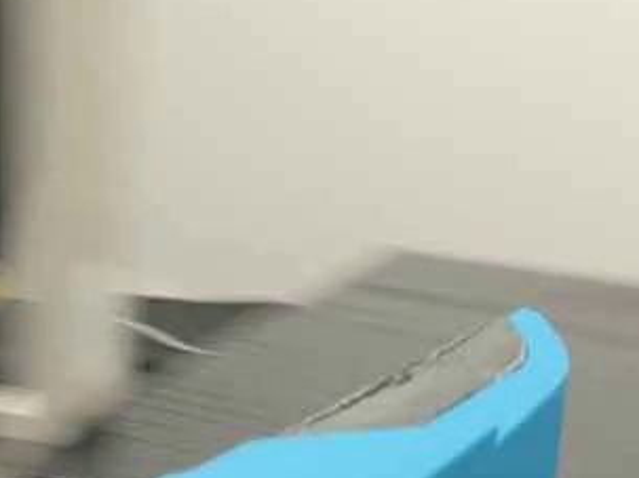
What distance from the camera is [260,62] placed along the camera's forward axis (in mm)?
1041

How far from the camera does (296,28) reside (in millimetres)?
1023

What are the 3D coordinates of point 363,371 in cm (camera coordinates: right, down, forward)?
(2.4, 7.3, 52.4)

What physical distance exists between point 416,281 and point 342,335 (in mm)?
177

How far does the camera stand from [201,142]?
107.8 cm

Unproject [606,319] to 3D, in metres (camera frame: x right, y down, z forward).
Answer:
(0.205, 0.058, 0.667)

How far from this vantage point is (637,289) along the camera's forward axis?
30.04 inches

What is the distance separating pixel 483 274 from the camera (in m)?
0.787

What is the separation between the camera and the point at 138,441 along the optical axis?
0.421 m

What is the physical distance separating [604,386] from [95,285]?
0.279 meters

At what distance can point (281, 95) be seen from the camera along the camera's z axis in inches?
40.80

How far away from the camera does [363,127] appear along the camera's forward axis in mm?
1007

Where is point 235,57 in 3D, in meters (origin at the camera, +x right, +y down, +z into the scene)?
(-0.092, -0.199, 1.051)

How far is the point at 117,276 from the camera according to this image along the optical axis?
0.439 m
